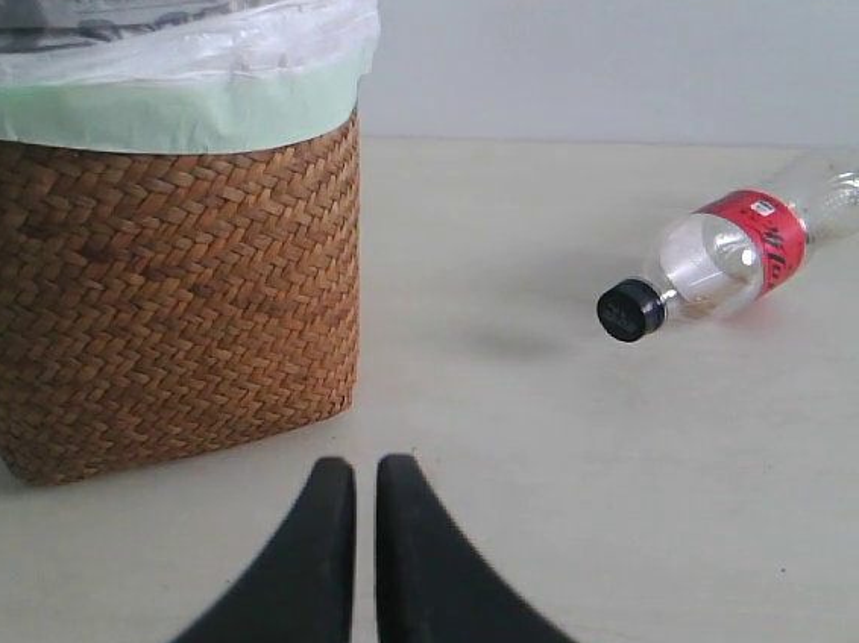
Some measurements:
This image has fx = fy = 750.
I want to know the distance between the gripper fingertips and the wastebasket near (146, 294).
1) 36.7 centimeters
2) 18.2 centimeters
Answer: 2)
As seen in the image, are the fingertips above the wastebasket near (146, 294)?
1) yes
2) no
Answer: 2)
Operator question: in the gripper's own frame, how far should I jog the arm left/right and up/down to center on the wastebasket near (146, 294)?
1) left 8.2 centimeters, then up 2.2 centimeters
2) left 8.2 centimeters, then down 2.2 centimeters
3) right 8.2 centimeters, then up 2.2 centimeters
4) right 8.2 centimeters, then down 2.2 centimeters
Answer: 2)
